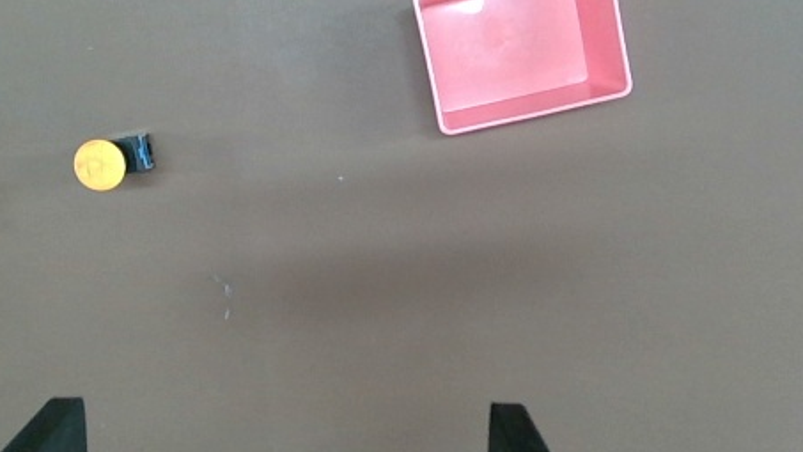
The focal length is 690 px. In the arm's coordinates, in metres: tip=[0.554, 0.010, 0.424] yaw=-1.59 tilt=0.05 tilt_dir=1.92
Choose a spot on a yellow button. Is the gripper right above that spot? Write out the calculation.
Yellow button: pixel (100, 163)
Going straight down, the gripper lands at: (343, 174)
Offset right in the image: about -0.180 m
Offset up in the image: about 0.020 m
Image right, in the arm's axes = (cos(yaw), sin(yaw)) = (cos(-1.59), sin(-1.59)) = (-0.019, -1.000)
Image up, in the arm's axes = (-sin(yaw), cos(yaw)) = (1.000, -0.019)
Move = offset right * image right + offset up * image up = -0.180 * (-0.019, -1.000) + 0.020 * (1.000, -0.019) = (0.023, 0.180) m
New position = tip + move = (0.554, 0.010) + (0.023, 0.180) = (0.577, 0.190) m
Length of the move = sqrt(0.023^2 + 0.180^2) = 0.181 m
Lined up (within 0.02 m)? 0.181 >= 0.02, so no
